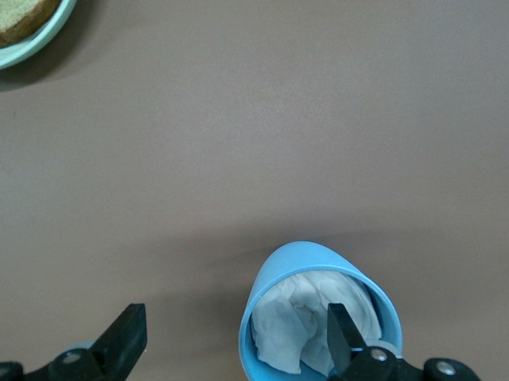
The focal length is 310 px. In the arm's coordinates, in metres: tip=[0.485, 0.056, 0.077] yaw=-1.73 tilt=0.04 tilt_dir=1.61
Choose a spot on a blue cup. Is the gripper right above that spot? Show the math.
Blue cup: at (294, 258)
Where the gripper would land: (249, 260)
Error right in the picture ≈ 0.032 m
Error up in the picture ≈ 0.021 m
Picture right, in the arm's axes = (cos(yaw), sin(yaw)) = (cos(-1.73), sin(-1.73)) = (-0.159, -0.987)
Picture up, in the arm's axes = (-sin(yaw), cos(yaw)) = (0.987, -0.159)
Move = error right * picture right + error up * picture up = 0.032 * (-0.159, -0.987) + 0.021 * (0.987, -0.159) = (0.016, -0.035) m
New position = tip + move = (0.485, 0.056) + (0.016, -0.035) = (0.501, 0.021) m
Length of the move = sqrt(0.016^2 + (-0.035)^2) = 0.038 m
Lined up (within 0.02 m)? 0.038 >= 0.02, so no
